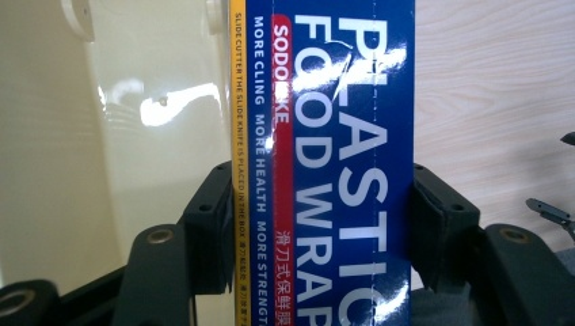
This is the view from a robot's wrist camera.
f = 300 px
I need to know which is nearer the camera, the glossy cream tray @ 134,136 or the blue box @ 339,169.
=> That's the blue box.
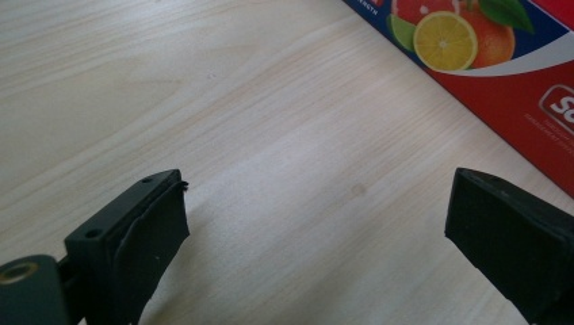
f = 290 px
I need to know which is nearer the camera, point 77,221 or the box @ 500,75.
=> That's point 77,221.
